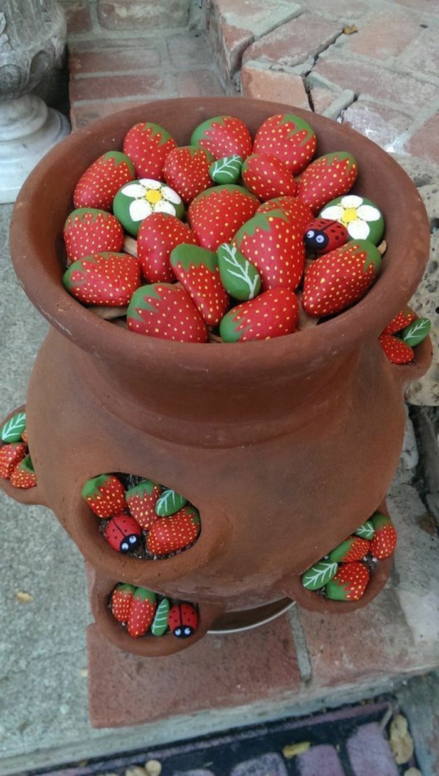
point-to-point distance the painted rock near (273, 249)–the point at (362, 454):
0.18 m.
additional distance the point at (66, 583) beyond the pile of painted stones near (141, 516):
0.29 m.
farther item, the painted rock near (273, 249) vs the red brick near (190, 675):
The red brick.
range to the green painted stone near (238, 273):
0.70 m.
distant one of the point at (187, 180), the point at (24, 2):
The point at (24, 2).
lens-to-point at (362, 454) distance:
0.79 m.
